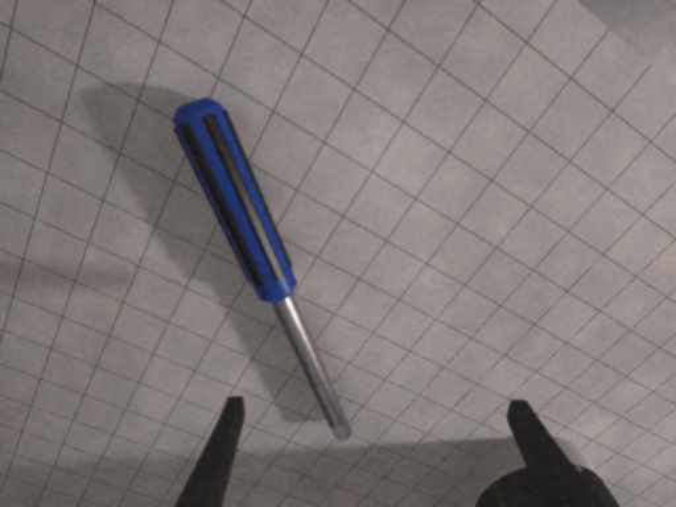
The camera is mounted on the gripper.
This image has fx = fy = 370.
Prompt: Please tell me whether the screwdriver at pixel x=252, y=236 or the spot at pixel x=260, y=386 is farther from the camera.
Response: spot at pixel x=260, y=386

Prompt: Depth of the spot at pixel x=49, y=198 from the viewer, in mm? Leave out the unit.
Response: 136

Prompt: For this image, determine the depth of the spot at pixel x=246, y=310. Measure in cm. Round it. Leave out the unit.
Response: 16

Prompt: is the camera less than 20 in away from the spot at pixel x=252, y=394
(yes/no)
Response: yes

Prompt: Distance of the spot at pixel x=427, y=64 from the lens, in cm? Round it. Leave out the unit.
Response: 12

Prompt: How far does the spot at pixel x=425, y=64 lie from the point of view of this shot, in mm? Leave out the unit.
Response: 120

